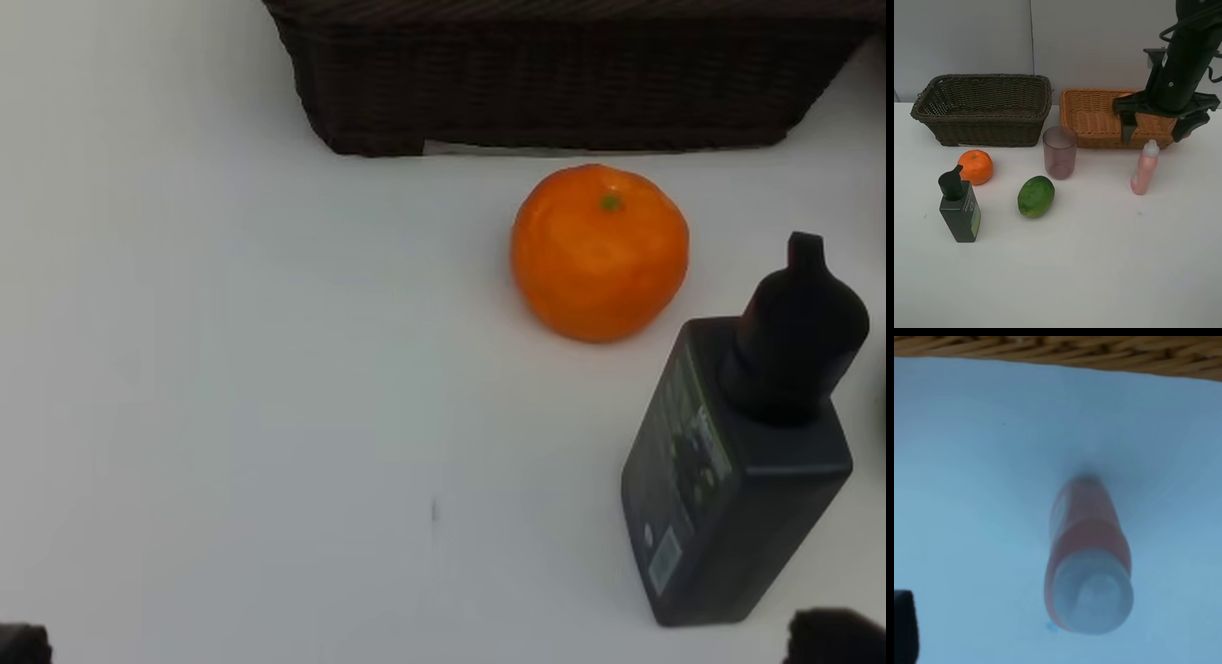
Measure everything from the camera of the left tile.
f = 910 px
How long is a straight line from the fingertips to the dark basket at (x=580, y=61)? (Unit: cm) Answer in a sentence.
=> The straight-line distance between the gripper tips and the dark basket at (x=580, y=61) is 37.6 cm.
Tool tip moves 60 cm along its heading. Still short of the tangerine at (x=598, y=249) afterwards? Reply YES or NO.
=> NO
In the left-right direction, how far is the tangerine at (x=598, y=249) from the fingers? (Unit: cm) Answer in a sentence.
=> Laterally, the tangerine at (x=598, y=249) lies away from the gripper tips by 9.6 cm to the right.
